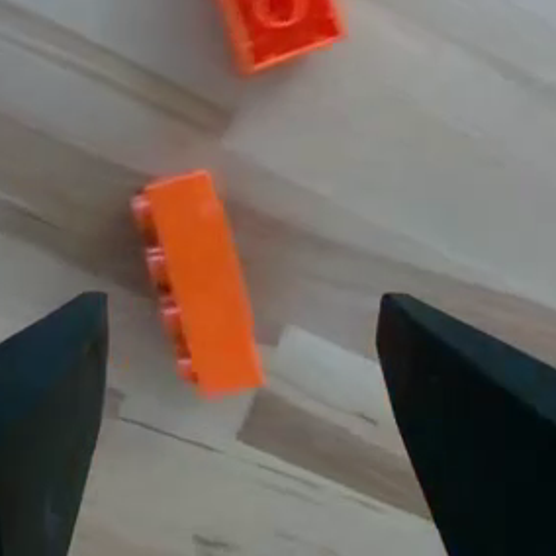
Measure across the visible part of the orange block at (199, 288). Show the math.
Real size ≈ 6.3 cm
Edges: (168, 180), (230, 392)
Apparent size = sqrt((230 - 168)^2 + (392 - 180)^2) = 221 px
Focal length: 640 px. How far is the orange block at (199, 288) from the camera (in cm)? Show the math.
Distance = focal length * real size / apparent size = 640 * 6.3 / 221 = 18.2 cm
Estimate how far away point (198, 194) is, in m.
0.175
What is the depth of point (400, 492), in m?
0.223
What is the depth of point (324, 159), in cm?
20.9
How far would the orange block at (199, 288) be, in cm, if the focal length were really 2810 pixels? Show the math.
Distance = focal length * real size / apparent size = 2810 * 6.3 / 221 = 80.1 cm
